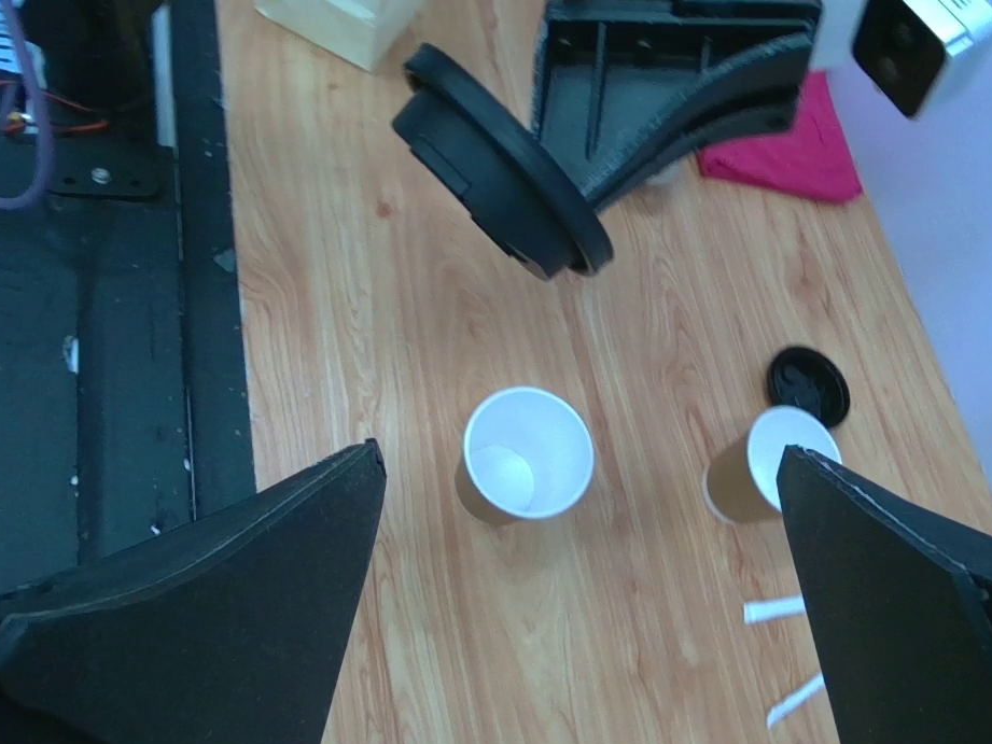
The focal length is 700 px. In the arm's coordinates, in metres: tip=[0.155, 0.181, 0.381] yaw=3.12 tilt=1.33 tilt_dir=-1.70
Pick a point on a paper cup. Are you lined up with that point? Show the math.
Paper cup: at (743, 472)
Spot straight below the gripper: (366, 623)
Error right in the image ≈ 0.255 m
Error up in the image ≈ 0.113 m
Image right, in the arm's axes = (cos(yaw), sin(yaw)) = (cos(3.12), sin(3.12)) = (-1.000, 0.022)
Image up, in the arm's axes = (-sin(yaw), cos(yaw)) = (-0.022, -1.000)
Move = error right × image right + error up × image up = 0.255 × (-1.000, 0.022) + 0.113 × (-0.022, -1.000) = (-0.257, -0.107) m
New position = tip + move = (0.155, 0.181) + (-0.257, -0.107) = (-0.102, 0.074) m
Length of the move = √((-0.257)² + (-0.107)²) = 0.278 m
Lined up (within 0.02 m)? 0.278 ≥ 0.02, so no
